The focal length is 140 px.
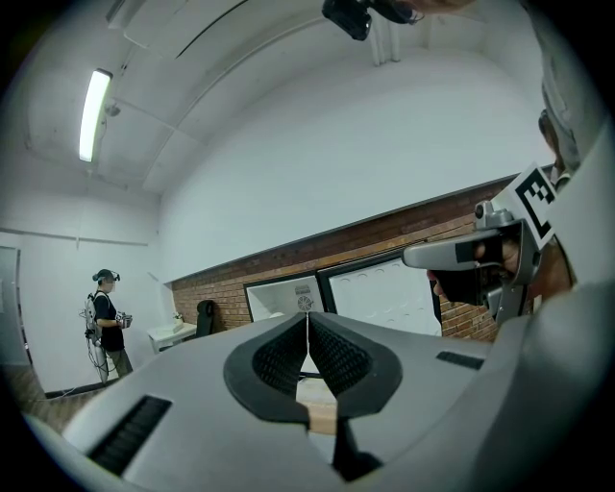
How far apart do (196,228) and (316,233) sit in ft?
4.407

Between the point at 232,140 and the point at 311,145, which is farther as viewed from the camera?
the point at 232,140

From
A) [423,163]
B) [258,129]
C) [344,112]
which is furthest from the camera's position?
[258,129]

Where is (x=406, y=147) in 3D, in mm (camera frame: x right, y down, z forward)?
(588, -577, 667)

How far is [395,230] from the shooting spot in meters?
0.780

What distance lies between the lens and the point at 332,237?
0.921m

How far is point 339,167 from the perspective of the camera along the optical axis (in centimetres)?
80.9

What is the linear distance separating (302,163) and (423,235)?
88.3cm

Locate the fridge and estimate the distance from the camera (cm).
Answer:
(284,295), 78.7 cm

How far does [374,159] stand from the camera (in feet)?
2.419

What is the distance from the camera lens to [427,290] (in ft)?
1.235

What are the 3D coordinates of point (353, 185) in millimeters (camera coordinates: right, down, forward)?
(258, -335, 775)

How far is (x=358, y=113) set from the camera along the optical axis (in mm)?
773

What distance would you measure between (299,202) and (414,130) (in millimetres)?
890

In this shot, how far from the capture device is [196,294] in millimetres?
1514

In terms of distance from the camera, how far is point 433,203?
691 millimetres

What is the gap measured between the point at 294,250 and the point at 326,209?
37.1 cm

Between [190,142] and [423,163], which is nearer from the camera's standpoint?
[423,163]
